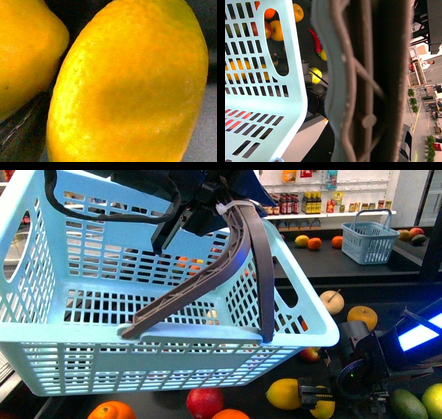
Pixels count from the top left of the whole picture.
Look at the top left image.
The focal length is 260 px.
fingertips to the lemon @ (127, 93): 1.2 inches
